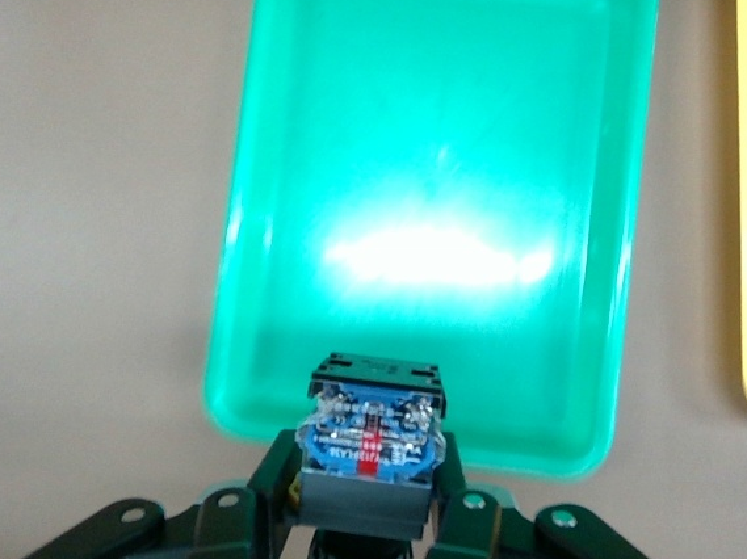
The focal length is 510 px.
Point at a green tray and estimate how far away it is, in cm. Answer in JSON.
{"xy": [435, 175], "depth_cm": 33.9}
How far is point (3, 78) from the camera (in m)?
0.35
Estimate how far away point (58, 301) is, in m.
0.34
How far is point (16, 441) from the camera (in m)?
0.34
